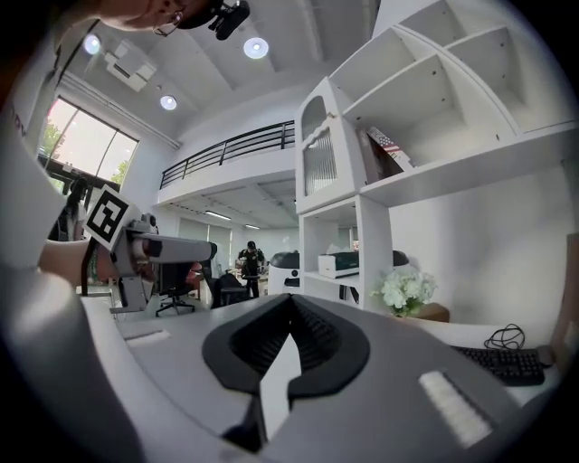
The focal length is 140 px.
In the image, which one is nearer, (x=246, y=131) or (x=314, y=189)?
(x=314, y=189)

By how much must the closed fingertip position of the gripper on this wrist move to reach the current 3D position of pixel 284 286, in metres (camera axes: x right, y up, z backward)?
(-0.052, -0.422, -0.947)

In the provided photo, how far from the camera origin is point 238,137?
2.745m

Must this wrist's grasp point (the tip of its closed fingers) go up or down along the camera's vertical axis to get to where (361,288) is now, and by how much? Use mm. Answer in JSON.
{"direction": "down", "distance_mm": 105}

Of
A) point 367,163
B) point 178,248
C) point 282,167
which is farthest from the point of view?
point 282,167

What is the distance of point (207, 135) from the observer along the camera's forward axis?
10.185 ft

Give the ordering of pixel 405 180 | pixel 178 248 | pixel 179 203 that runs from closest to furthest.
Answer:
pixel 178 248, pixel 405 180, pixel 179 203

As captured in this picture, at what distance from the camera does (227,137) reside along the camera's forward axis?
286.4 cm

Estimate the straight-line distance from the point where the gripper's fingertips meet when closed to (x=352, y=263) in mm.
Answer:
386

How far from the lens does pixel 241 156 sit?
2665mm

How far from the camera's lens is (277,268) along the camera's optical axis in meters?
1.110

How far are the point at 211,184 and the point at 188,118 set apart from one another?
4045mm

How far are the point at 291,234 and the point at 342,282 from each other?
5.325 meters

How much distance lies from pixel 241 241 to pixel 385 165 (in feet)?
19.682

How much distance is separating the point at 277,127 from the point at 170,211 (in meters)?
4.468

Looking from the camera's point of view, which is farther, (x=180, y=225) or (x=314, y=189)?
(x=180, y=225)

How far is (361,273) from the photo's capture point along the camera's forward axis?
32.5 centimetres

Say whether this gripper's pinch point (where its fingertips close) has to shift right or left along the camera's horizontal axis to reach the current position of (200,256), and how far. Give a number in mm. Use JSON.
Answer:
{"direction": "left", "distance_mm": 100}

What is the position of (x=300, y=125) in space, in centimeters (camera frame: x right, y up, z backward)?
(4.8, 54.3, -62.3)

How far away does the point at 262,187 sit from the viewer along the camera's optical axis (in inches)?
125.09

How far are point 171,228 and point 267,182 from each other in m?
3.940

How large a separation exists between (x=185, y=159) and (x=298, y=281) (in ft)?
15.010

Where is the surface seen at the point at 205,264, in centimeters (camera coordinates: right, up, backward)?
(-92.5, -39.7, -130.2)

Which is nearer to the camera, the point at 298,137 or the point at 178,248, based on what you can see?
the point at 178,248

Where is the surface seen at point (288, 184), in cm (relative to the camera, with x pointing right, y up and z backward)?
(-8.2, 99.1, -300.4)

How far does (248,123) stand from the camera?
109.07 inches

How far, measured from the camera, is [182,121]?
3645mm
